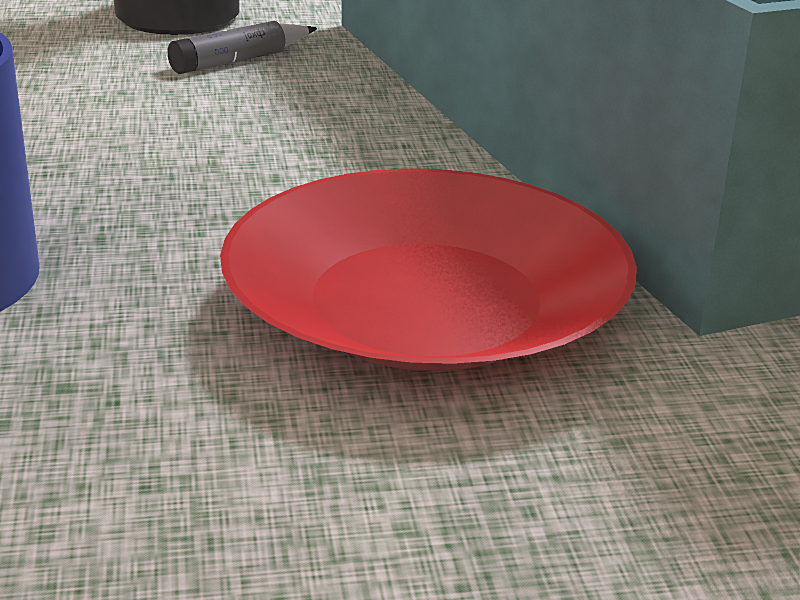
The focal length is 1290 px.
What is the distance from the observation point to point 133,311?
474mm

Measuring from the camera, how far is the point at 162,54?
720 millimetres

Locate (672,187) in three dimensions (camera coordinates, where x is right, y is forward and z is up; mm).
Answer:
(99, 470, 41)

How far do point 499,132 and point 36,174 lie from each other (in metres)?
0.21

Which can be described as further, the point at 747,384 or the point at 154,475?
the point at 747,384

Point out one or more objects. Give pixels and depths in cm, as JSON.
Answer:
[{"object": "plate", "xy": [428, 267], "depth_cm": 50.2}]

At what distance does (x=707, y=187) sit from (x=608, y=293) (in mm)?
50

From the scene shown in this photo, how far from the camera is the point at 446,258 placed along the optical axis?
20.03 inches

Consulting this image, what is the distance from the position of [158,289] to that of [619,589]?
0.722 ft

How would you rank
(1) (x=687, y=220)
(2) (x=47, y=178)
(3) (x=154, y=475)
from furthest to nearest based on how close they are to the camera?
(2) (x=47, y=178) → (1) (x=687, y=220) → (3) (x=154, y=475)

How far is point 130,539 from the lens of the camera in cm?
36.5

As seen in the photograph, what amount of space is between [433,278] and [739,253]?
0.11m

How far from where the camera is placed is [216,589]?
0.35 meters

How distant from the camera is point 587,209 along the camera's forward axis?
0.51 metres

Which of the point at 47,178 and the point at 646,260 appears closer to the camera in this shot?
the point at 646,260

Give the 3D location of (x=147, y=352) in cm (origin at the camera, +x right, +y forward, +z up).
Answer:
(-8.8, 45.0, -1.8)

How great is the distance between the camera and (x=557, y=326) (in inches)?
17.80

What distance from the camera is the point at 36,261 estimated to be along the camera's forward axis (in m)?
0.49
